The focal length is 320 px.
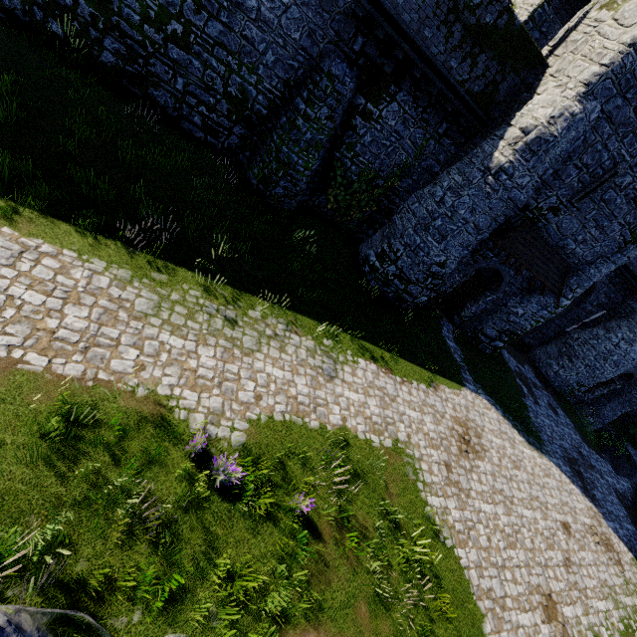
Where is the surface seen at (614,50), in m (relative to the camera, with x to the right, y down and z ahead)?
(9.59, -8.69, 10.31)

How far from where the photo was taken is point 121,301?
7.38 metres

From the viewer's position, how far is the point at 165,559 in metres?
5.21

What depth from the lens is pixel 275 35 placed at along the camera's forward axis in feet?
38.1

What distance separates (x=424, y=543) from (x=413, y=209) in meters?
12.8

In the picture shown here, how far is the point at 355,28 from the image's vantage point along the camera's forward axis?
38.0ft

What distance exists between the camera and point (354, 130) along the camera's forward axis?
46.4 feet

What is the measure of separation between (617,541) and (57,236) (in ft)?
83.6

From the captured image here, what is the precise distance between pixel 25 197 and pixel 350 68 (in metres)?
11.8

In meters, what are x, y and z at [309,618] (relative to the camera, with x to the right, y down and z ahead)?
(-0.18, 5.60, 5.94)

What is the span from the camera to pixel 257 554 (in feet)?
19.8

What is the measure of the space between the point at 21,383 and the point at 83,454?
1.62m

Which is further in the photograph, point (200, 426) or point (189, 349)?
point (189, 349)

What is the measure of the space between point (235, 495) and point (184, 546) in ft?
4.64

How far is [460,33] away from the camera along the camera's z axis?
37.5ft

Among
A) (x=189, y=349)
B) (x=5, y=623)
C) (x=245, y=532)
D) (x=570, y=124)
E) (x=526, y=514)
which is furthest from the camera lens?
(x=526, y=514)

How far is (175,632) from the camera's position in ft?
15.8

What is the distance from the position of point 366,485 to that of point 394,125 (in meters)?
14.3

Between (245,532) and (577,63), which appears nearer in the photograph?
(245,532)

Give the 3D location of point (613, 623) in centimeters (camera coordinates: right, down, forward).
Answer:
(1067, 1103, 1152)

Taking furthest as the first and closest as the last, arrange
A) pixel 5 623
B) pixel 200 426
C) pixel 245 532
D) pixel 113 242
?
pixel 113 242 → pixel 200 426 → pixel 245 532 → pixel 5 623

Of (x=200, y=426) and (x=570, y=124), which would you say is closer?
(x=200, y=426)

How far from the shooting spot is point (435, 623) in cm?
739
